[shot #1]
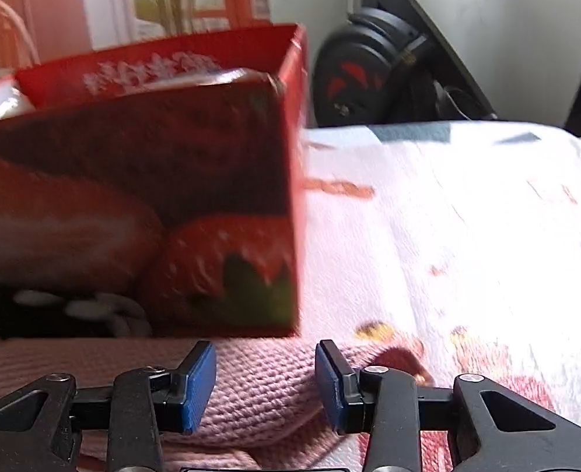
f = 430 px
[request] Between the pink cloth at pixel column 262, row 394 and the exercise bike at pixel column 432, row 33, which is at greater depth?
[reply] The exercise bike.
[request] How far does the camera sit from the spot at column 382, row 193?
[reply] 344 mm.
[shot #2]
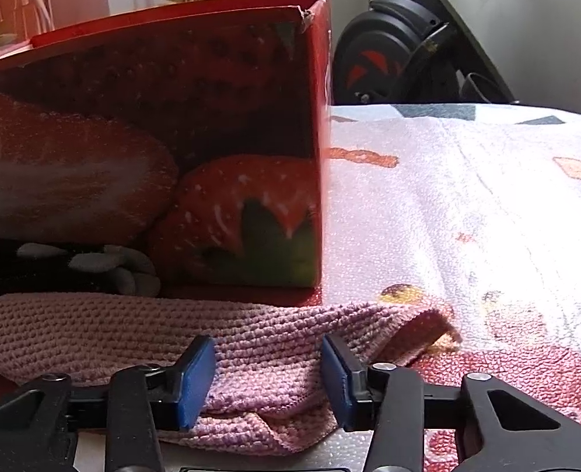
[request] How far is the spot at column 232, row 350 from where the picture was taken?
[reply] 141 mm.
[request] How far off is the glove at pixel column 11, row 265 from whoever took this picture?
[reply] 192 mm.
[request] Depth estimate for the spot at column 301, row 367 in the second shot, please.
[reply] 139 mm.
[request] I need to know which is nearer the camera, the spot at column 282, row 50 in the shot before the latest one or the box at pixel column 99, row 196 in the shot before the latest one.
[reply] The box at pixel column 99, row 196 in the shot before the latest one.
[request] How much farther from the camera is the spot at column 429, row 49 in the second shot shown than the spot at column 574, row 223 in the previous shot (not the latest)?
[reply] 564 mm.
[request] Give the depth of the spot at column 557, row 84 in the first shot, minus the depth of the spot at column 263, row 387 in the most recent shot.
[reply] 716 mm.
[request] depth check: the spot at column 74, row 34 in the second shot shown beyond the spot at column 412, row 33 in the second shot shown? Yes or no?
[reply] No.
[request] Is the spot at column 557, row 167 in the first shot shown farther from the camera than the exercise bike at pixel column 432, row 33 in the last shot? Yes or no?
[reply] No.
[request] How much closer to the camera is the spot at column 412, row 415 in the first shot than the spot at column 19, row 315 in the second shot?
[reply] 85 mm.
